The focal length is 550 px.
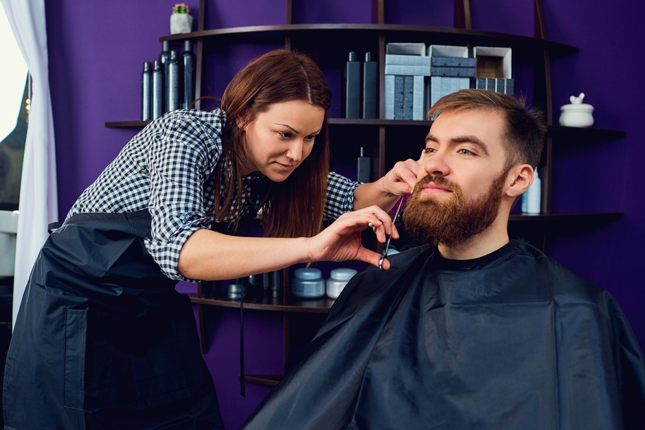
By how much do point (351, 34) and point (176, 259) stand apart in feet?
6.16

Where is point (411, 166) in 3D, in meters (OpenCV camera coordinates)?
(0.26, -0.14, 1.61)

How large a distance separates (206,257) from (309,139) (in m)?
0.53

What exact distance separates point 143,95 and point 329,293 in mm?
1415

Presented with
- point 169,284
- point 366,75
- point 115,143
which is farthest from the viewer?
point 115,143

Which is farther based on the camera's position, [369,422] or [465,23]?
[465,23]

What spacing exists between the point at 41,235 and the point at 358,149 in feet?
5.72

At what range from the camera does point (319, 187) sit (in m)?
1.75

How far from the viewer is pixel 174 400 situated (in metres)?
1.61

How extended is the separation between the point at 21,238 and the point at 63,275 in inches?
67.7

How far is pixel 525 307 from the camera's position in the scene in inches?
54.0

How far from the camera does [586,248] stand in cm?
325

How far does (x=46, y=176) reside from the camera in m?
2.94

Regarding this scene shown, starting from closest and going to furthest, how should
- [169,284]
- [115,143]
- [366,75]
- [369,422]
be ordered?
[369,422], [169,284], [366,75], [115,143]

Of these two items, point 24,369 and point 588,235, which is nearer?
point 24,369

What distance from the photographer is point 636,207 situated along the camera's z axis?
3212mm

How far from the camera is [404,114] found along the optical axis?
2712mm

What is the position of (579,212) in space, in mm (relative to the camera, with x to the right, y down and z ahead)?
(1501, -14, 3209)

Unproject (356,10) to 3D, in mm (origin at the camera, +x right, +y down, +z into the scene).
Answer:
(189, -1143, 3096)

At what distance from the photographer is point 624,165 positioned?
3.20 meters

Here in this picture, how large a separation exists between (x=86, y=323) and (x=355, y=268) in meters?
1.89

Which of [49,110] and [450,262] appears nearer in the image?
[450,262]

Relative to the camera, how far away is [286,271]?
9.06 ft
